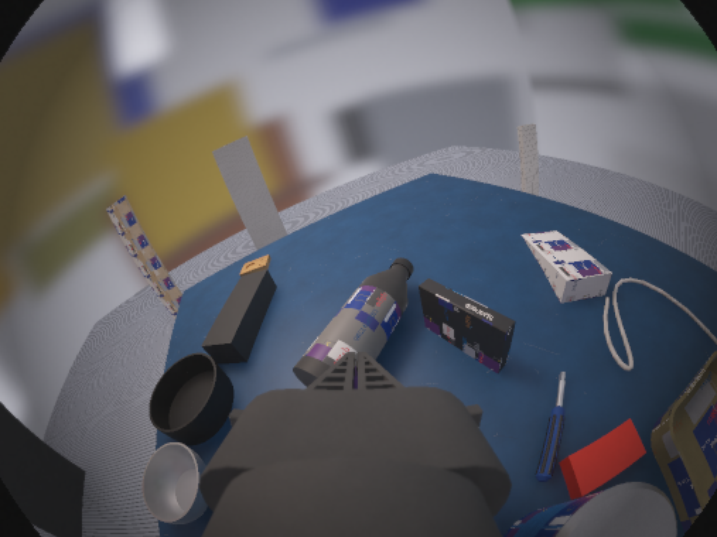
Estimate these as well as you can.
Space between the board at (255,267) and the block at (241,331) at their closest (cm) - 7.5cm
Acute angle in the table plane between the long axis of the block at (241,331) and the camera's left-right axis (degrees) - 89 degrees
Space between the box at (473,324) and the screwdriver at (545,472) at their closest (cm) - 5.6cm
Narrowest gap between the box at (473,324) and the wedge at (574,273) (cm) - 11.4cm
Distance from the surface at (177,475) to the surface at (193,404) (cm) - 10.5cm
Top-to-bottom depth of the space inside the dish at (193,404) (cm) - 3.5cm
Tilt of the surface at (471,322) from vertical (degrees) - 1 degree
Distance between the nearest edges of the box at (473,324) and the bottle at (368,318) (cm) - 2.3cm
